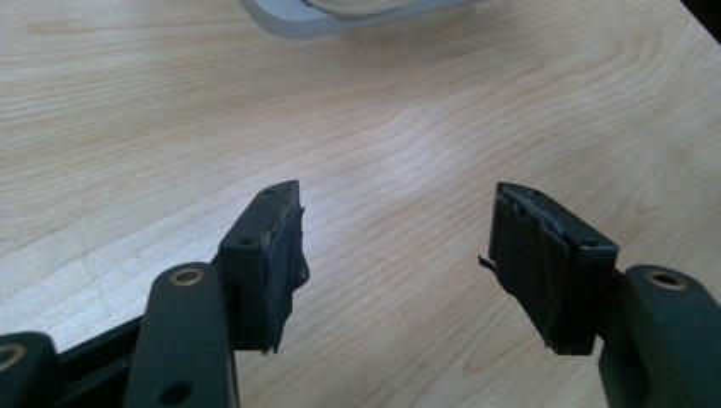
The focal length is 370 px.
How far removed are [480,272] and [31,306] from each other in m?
0.184

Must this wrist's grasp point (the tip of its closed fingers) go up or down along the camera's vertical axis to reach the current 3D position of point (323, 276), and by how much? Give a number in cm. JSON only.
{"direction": "down", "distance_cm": 2.9}

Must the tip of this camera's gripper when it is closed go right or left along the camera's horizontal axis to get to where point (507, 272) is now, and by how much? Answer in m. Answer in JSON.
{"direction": "right", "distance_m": 0.030}

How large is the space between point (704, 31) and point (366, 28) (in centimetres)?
47.2

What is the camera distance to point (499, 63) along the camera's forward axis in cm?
27.0

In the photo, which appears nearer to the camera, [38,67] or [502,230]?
[502,230]

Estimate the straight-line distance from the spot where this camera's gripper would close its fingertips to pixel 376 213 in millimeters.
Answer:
71

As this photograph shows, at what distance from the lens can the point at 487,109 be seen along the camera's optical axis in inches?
9.61

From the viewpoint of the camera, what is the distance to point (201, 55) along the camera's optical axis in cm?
18.4

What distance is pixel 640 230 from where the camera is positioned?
0.819ft

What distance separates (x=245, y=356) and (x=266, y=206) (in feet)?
0.251

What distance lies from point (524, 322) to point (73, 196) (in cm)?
20.8

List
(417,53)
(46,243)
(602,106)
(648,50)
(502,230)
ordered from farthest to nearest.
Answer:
(648,50), (602,106), (417,53), (46,243), (502,230)

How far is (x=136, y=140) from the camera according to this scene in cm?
15.6

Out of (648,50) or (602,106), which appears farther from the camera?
(648,50)

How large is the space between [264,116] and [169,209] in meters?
0.064

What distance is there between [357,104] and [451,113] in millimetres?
63

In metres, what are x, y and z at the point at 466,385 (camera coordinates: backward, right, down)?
(-0.163, 0.047, 0.081)

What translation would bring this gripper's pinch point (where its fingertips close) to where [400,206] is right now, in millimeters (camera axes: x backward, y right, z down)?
(-78, 10, -1)

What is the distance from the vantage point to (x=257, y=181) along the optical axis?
16.7cm

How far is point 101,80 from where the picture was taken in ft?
0.528

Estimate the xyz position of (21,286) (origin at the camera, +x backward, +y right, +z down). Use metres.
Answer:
(-0.123, -0.114, 0.028)

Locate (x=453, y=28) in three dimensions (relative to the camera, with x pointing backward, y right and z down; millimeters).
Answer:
(-267, 67, -128)

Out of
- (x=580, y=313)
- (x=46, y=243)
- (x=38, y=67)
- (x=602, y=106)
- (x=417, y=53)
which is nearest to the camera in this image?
(x=580, y=313)

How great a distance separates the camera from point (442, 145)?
21.7 cm

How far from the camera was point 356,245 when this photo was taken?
6.77 inches

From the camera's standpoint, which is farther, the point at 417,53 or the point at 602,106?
the point at 602,106
